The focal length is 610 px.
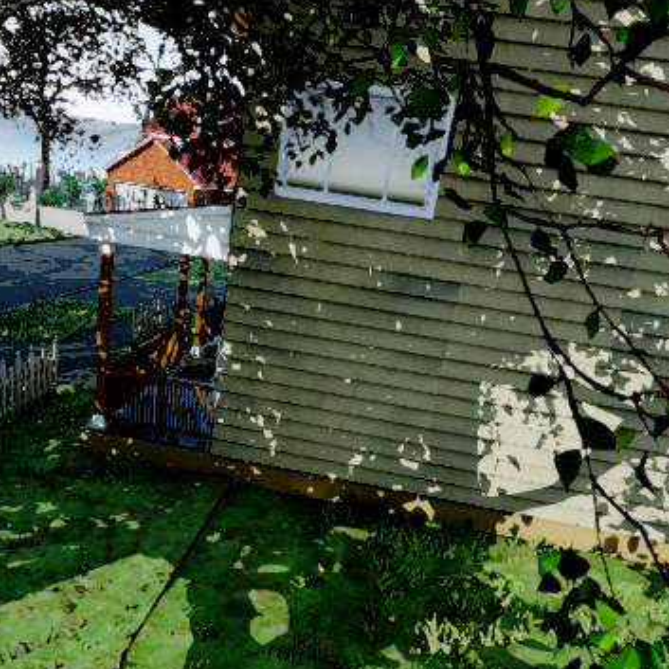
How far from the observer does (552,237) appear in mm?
7546

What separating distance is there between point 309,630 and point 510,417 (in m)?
3.85

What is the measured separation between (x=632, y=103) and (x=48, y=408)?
9.81 meters

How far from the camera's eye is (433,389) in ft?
26.6

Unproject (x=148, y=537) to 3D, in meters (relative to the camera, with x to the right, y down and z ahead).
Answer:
(-2.23, 2.44, 7.05)

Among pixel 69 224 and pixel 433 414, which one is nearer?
pixel 433 414

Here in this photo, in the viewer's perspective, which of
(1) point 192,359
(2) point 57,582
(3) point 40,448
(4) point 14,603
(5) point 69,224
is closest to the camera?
(4) point 14,603

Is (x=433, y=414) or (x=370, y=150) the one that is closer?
(x=370, y=150)

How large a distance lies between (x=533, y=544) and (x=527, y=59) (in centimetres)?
609

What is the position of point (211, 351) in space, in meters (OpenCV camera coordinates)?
(-2.80, 0.43, 13.68)

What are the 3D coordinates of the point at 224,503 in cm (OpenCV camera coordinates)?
(-152, 234, 815)

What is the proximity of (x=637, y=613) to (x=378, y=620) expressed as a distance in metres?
3.28

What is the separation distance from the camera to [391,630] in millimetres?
6170

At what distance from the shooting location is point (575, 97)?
177cm

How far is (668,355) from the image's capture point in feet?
25.2

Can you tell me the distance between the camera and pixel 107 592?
19.7 feet

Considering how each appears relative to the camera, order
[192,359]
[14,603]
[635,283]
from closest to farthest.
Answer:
[14,603], [635,283], [192,359]

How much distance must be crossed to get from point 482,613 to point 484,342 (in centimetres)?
328

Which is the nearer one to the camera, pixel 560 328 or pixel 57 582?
pixel 57 582

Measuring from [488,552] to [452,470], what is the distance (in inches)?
45.6

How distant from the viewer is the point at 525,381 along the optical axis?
7.94 meters

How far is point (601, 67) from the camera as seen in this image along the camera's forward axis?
23.3 feet

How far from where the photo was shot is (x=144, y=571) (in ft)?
21.1
